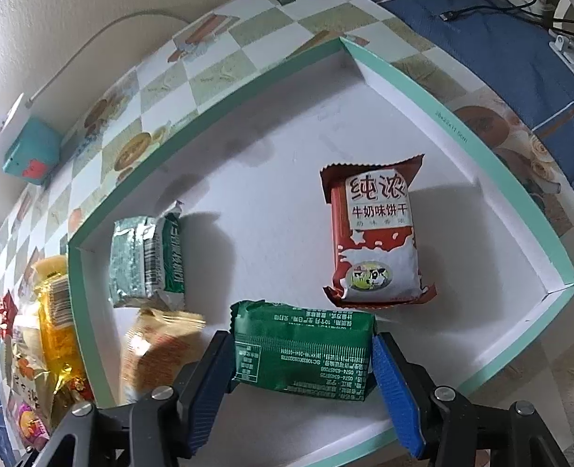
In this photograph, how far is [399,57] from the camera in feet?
0.664

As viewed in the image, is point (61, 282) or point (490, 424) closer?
point (490, 424)

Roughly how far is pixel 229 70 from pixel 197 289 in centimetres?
21.6

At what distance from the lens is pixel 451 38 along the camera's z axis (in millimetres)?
196

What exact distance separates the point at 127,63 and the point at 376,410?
50.5cm

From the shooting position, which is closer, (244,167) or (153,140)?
(244,167)

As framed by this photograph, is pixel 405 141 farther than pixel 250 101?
No

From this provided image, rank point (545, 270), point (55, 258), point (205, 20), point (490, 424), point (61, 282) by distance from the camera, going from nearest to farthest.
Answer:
point (490, 424), point (545, 270), point (61, 282), point (55, 258), point (205, 20)

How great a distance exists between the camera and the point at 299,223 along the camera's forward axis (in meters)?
0.176

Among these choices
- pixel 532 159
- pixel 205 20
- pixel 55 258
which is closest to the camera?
pixel 532 159

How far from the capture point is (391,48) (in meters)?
0.208

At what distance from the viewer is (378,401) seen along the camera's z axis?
0.421 ft

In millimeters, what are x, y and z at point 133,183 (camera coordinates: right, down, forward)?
(-125, -43, 211)

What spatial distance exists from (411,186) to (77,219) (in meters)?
0.330

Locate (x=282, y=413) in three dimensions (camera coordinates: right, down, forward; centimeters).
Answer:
(-0.4, 10.1, 14.1)

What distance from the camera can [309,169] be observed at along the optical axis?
0.613ft

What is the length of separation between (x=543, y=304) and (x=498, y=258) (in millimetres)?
40

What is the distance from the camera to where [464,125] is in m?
0.134

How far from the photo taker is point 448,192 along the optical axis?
0.504 feet

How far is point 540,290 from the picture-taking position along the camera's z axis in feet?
0.383

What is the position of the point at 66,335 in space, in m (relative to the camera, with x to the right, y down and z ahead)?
(-0.180, 0.076, 0.173)

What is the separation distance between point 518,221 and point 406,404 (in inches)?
4.96

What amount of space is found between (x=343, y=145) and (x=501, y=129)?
0.118 meters
